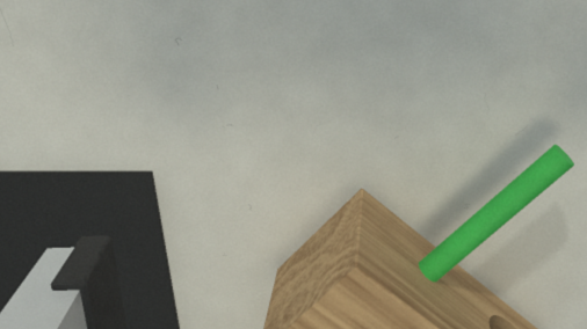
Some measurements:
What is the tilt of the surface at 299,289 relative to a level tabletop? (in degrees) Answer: 90
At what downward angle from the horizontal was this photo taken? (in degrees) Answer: 62
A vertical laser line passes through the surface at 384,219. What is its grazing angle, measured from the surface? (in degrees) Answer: 0
